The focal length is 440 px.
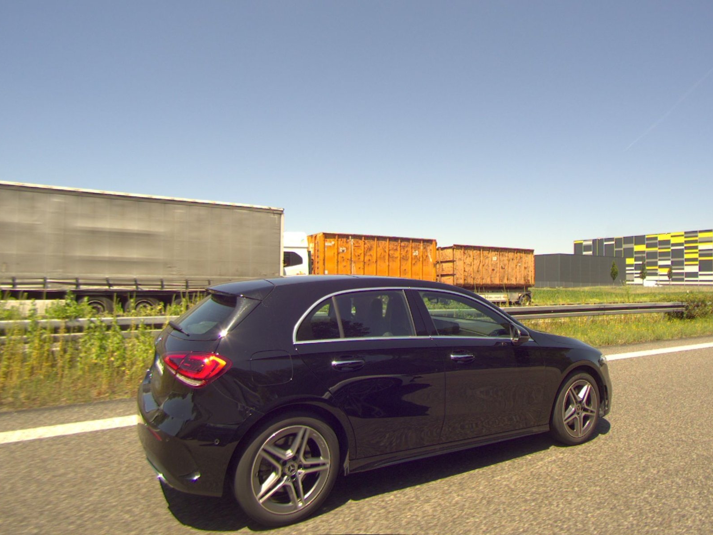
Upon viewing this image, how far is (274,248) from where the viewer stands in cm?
1609

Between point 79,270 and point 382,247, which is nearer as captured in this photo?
point 79,270

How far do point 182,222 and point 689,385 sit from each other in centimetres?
1385

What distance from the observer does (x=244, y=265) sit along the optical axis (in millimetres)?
15501

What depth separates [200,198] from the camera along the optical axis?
586 inches

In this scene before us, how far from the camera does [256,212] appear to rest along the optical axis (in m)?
15.8

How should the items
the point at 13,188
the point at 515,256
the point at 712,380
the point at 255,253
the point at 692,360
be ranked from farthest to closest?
the point at 515,256
the point at 255,253
the point at 13,188
the point at 692,360
the point at 712,380

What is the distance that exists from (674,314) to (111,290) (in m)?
18.4

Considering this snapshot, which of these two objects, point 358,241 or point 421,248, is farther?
point 421,248

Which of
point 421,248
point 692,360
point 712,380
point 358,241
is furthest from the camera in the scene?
point 421,248

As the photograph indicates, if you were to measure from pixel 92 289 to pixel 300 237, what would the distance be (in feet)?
22.5

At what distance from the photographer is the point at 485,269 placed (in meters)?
26.9

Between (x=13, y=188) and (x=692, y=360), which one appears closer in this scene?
(x=692, y=360)

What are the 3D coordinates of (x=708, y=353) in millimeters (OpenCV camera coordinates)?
(6941, 1620, 8440)

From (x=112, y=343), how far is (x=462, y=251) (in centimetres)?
2496

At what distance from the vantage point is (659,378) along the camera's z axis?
6.24 m

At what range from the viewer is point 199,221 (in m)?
14.9

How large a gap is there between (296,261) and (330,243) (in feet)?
17.5

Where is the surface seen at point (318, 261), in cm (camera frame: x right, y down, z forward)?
(-146, -24, 1693)

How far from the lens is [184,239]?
48.0 ft

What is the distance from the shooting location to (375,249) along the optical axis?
22871 millimetres

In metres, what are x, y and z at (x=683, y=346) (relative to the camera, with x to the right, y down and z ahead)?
(7.03, 1.63, 9.23)

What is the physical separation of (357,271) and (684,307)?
44.6ft
